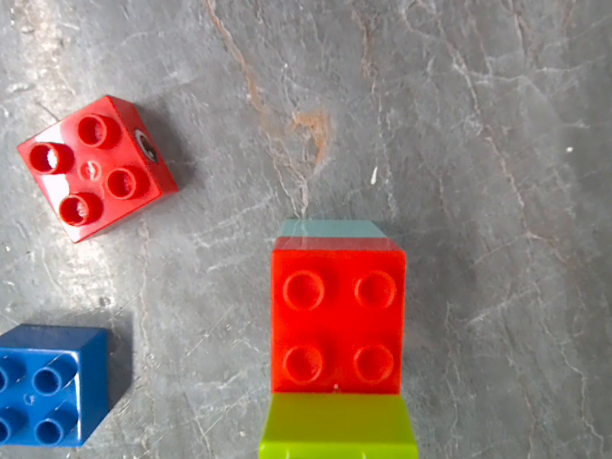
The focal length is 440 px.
(1) Tell me the distance from the viewpoint to pixel <212, 168>. No need to be exact.
Solution: Roughly 16cm
(2) which is nearer, the lime square brick at <338, 435> or pixel <68, 4>
Solution: The lime square brick at <338, 435>
(3) Please estimate how far pixel <212, 168> lies from the lime square brick at <338, 435>. No need to be exact.
Solution: Roughly 10cm
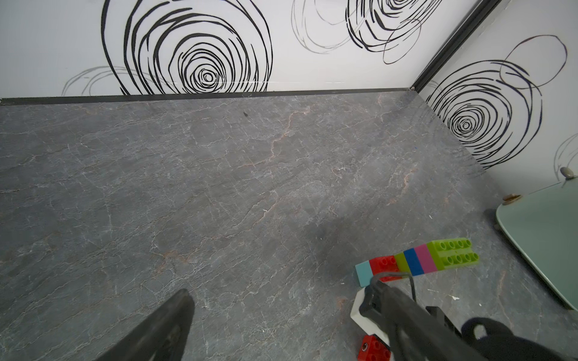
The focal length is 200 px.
(4) Tell me the distance from the viewpoint to the red lego brick at <372, 348>. No need to be exact.
Solution: Roughly 27cm
(5) which is nearer, the part-built giraffe at <415, 262> or pixel <492, 99>
Solution: The part-built giraffe at <415, 262>
(6) Please estimate how far pixel <298, 332> lies from the red lego brick at <372, 348>. No need to be exact.
Solution: Roughly 10cm
